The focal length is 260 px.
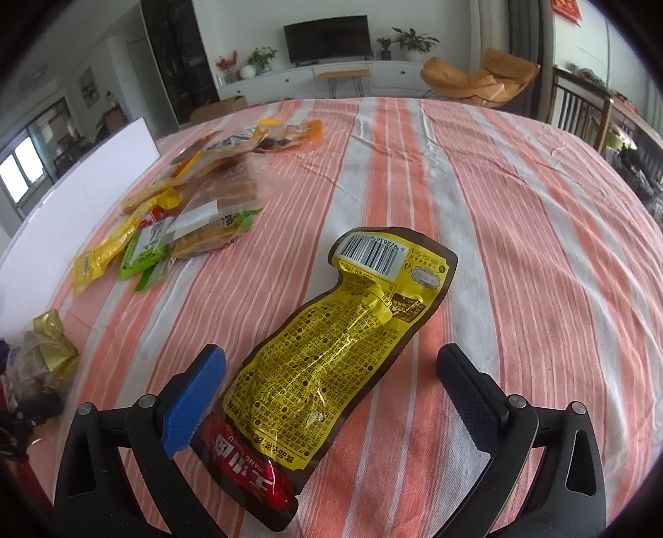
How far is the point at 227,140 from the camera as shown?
202 mm

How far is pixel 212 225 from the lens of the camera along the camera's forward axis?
0.514 ft

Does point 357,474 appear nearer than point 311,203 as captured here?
Yes

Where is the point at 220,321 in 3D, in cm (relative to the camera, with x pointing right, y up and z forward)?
(-6.4, -2.8, 14.1)

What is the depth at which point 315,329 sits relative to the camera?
4.56 inches

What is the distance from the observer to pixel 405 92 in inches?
77.14

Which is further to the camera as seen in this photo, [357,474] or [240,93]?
[240,93]

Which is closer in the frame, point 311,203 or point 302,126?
point 311,203

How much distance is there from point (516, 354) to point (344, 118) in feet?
1.166

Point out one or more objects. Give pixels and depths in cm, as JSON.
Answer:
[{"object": "orange-and-white striped tablecloth", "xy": [518, 248], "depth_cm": 14.0}, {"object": "yellow pouch", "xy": [332, 352], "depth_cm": 10.9}]

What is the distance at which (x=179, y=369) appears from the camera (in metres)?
0.123

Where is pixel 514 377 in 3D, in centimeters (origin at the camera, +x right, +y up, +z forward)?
(9.3, -5.2, 9.4)

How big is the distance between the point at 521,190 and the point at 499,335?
0.157 metres

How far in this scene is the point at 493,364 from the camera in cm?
10.1

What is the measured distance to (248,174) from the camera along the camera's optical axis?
0.193 m

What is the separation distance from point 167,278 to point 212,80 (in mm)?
3279

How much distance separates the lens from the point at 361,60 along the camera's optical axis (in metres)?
1.909

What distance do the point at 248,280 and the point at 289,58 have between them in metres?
2.988
